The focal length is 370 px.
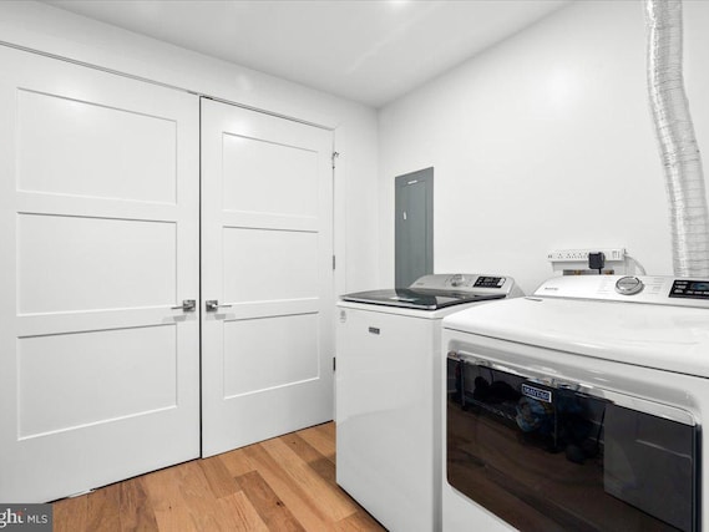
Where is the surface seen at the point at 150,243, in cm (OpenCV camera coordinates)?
(-113, -13, 208)

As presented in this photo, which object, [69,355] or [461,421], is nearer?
[461,421]

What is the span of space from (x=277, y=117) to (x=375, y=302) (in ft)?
5.09

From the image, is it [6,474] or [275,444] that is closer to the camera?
[6,474]

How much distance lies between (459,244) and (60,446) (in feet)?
7.80

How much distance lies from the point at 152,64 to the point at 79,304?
135 cm

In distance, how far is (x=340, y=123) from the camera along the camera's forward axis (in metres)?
2.77

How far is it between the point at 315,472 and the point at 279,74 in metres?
2.46

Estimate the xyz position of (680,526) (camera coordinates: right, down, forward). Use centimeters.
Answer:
(68, 54, 75)

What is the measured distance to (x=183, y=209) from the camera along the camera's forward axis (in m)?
2.17

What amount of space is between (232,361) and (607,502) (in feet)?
6.58

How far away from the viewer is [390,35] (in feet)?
6.54

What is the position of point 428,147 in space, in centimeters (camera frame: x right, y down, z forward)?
(50, -81, 249)

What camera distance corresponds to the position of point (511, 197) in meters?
1.99

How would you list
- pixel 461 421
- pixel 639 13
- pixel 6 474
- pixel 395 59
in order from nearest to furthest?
pixel 461 421
pixel 639 13
pixel 6 474
pixel 395 59

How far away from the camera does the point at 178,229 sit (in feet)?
7.07

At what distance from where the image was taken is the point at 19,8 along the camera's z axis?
176 centimetres

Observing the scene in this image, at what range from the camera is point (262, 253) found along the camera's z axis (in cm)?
244

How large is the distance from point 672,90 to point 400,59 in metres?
1.43

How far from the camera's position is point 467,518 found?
4.05ft

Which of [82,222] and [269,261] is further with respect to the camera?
[269,261]

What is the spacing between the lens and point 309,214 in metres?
2.63

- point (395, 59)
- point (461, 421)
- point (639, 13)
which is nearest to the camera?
point (461, 421)
